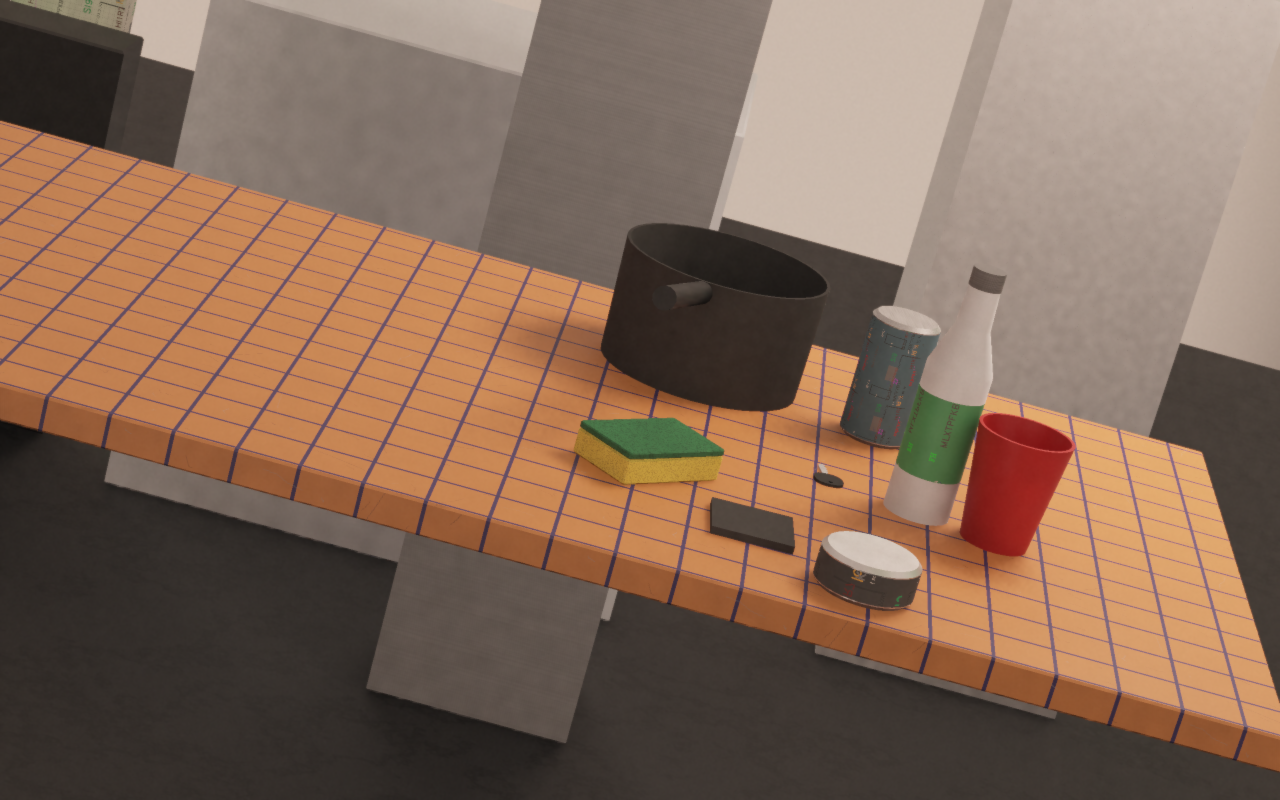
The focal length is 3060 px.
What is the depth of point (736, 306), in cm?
282.0
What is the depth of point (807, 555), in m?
2.539
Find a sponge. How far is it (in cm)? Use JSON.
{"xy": [648, 450], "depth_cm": 259.2}
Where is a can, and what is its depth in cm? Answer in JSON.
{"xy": [888, 376], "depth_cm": 283.9}
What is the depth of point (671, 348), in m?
2.842
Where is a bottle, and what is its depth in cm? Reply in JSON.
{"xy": [947, 408], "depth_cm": 265.7}
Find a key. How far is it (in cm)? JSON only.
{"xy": [827, 478], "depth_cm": 273.2}
